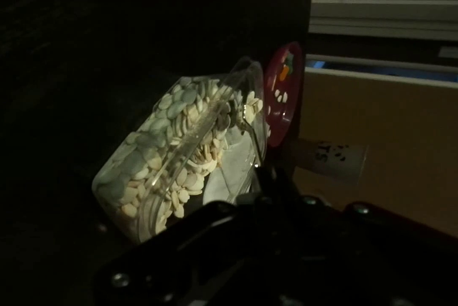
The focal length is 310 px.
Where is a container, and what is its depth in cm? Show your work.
Position in the image: (187, 141)
Edge pixels: (126, 234), (262, 75)
Span in the image = √((262 − 126)² + (234 − 75)²) = 209 px
Physical span ≈ 17.1 cm
Depth = focal length × physical span ÷ span in the image = 310 × 17.1 ÷ 209 = 25.4 cm
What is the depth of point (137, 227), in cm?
22.0
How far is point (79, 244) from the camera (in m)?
0.21
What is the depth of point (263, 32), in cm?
43.5
